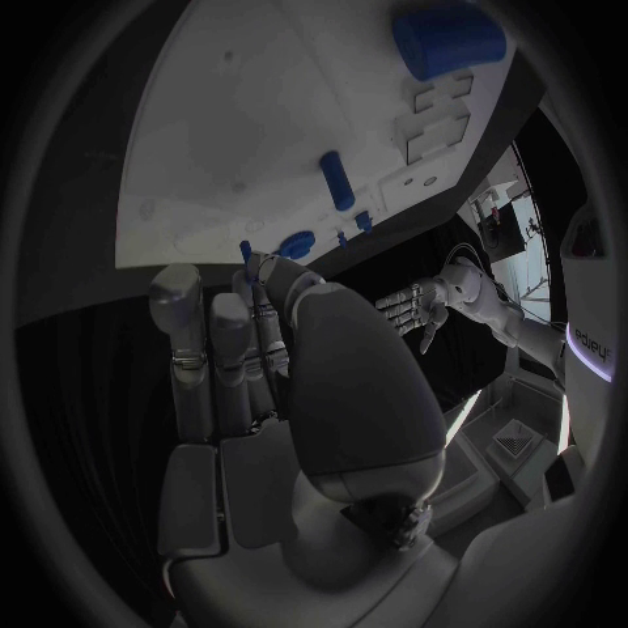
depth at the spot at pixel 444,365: 107.8 cm
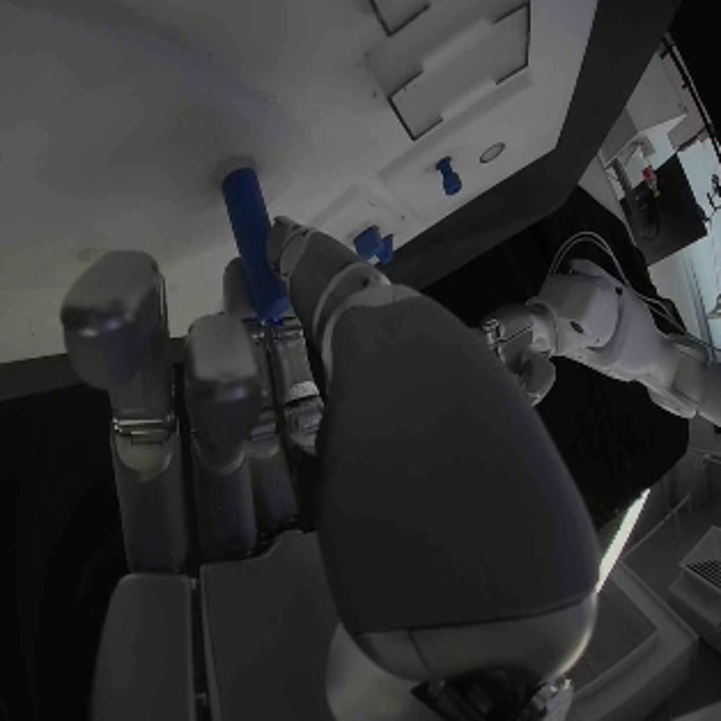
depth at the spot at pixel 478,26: 8.6 cm
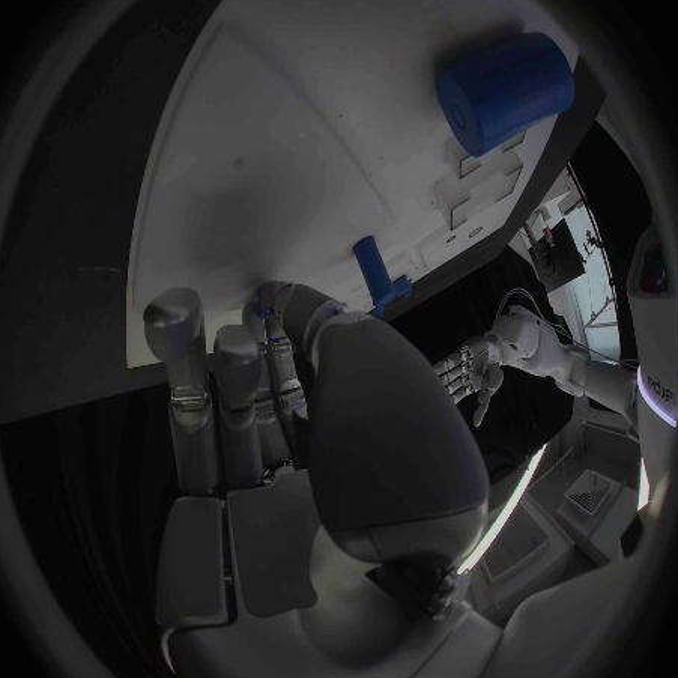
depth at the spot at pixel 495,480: 102.0 cm
